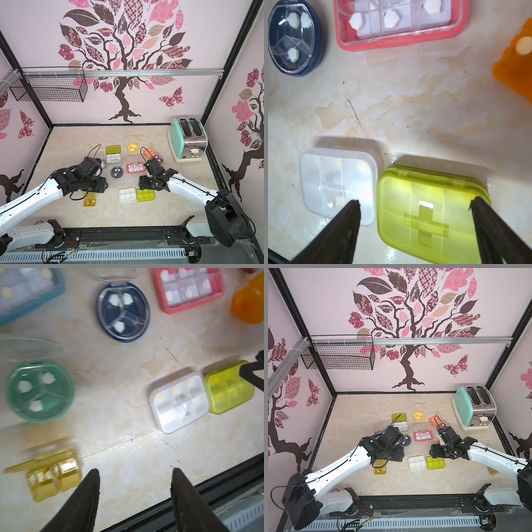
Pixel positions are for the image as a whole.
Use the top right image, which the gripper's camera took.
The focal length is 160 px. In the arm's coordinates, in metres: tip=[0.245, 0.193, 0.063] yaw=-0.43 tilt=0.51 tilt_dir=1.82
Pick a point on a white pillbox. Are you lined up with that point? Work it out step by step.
White pillbox: at (337, 180)
Spot straight below the gripper: (432, 181)
Error right in the picture ≈ -0.098 m
Error up in the picture ≈ -0.013 m
Picture right, in the arm's axes = (cos(yaw), sin(yaw)) = (cos(-0.43), sin(-0.43)) = (0.909, -0.417)
Picture up, in the arm's axes = (-sin(yaw), cos(yaw)) = (0.417, 0.909)
Move = error right * picture right + error up * picture up = -0.098 * (0.909, -0.417) + (-0.013) * (0.417, 0.909) = (-0.095, 0.029) m
New position = tip + move = (0.245, 0.193) + (-0.095, 0.029) = (0.150, 0.222) m
Distance to move = sqrt((-0.095)^2 + 0.029^2) = 0.099 m
Lined up (within 0.02 m)? 0.099 >= 0.02, so no
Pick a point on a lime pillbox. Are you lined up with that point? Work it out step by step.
Lime pillbox: at (430, 209)
Spot straight below the gripper: (432, 181)
Error right in the picture ≈ -0.001 m
Error up in the picture ≈ -0.022 m
Picture right, in the arm's axes = (cos(yaw), sin(yaw)) = (cos(-0.43), sin(-0.43)) = (0.909, -0.417)
Picture up, in the arm's axes = (-sin(yaw), cos(yaw)) = (0.417, 0.909)
Move = error right * picture right + error up * picture up = -0.001 * (0.909, -0.417) + (-0.022) * (0.417, 0.909) = (-0.010, -0.020) m
New position = tip + move = (0.245, 0.193) + (-0.010, -0.020) = (0.235, 0.173) m
Distance to move = sqrt((-0.010)^2 + (-0.020)^2) = 0.022 m
Lined up (within 0.02 m)? 0.022 >= 0.02, so no
